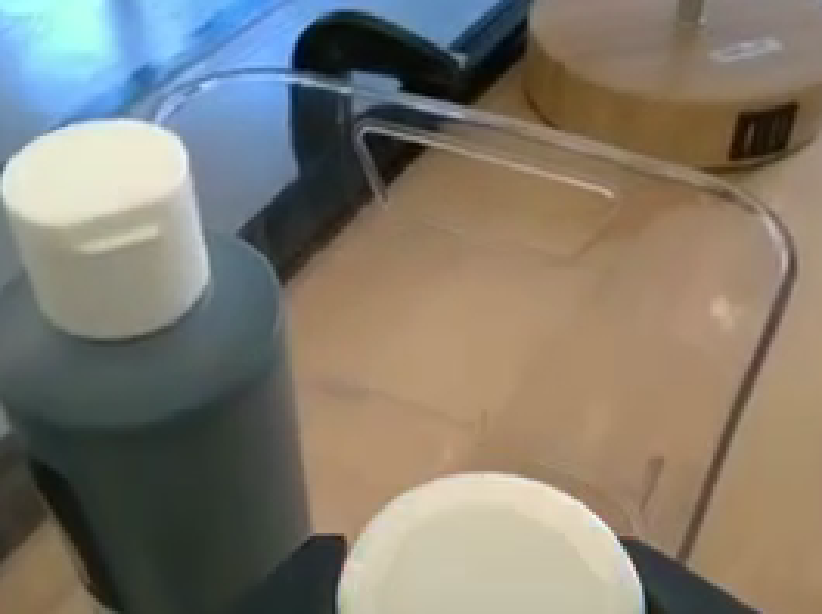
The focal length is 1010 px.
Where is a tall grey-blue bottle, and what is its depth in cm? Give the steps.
Position in the image: (134, 355)
Edge pixels: (20, 441), (285, 318)
Apparent size = √((285 − 20)² + (441 − 318)²) = 292 px
Physical size ≈ 4.5 cm
Depth = focal length × physical size ÷ apparent size = 1010 × 4.5 ÷ 292 = 15.6 cm
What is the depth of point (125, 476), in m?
0.157
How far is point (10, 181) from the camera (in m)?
0.141
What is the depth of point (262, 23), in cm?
226.8
